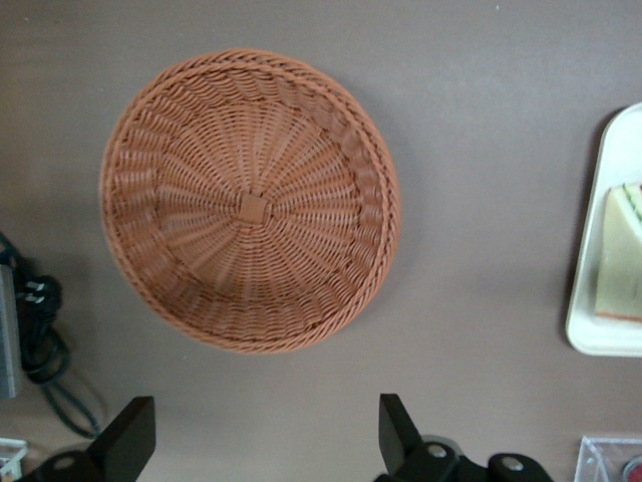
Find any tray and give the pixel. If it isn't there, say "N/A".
(591, 331)
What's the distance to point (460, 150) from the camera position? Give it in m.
0.397 m
